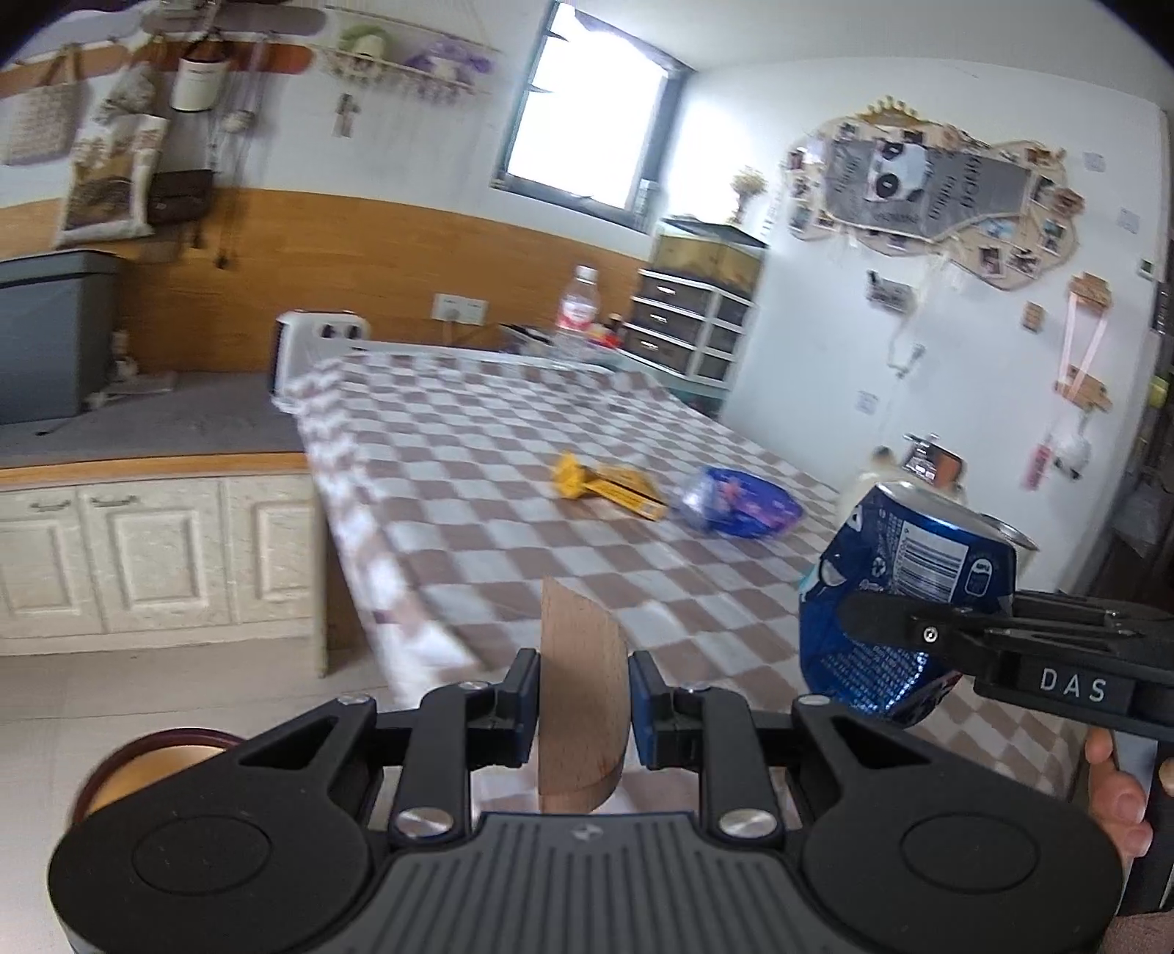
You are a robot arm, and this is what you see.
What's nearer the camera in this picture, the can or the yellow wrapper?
the can

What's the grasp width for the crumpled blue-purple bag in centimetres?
around 6.2 cm

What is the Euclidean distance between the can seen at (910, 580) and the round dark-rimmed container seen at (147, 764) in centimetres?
around 60.1 cm

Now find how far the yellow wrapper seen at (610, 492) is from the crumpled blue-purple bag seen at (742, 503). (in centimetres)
around 12.6 cm

